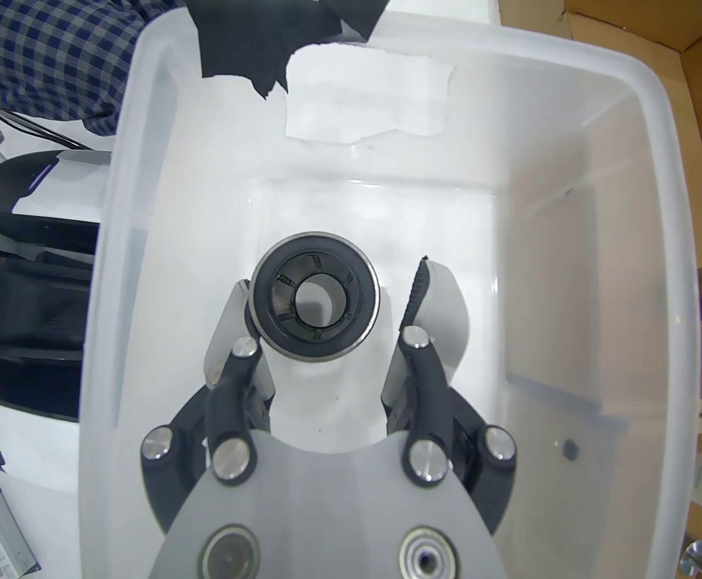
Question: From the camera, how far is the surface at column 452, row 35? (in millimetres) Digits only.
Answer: 84

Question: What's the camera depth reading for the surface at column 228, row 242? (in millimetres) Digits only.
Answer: 171

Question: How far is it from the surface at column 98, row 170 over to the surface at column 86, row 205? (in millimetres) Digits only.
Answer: 68

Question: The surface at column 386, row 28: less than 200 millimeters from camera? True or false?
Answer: True.

